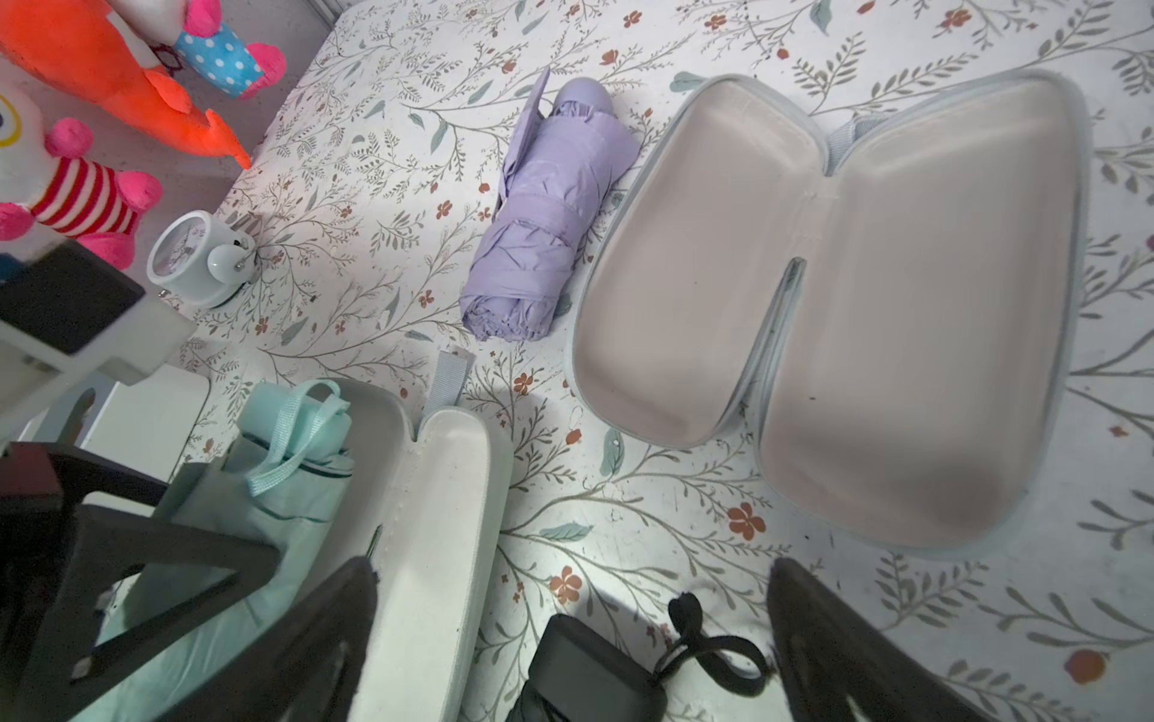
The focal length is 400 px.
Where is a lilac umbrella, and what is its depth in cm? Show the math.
Pixel: (543, 219)
Edge pixels: (487, 338), (601, 84)
Apparent size = √((601 − 487)² + (338 − 84)²) = 278 px
True size ≈ 17.1 cm
Distance = focal length × true size / apparent size = 400 × 17.1 / 278 = 24.6 cm
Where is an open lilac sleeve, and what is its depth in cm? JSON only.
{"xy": [874, 313], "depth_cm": 18.6}
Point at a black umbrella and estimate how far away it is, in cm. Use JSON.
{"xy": [587, 675], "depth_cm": 15.8}
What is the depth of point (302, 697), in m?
0.075
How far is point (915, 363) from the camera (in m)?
0.172
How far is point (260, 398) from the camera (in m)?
0.206
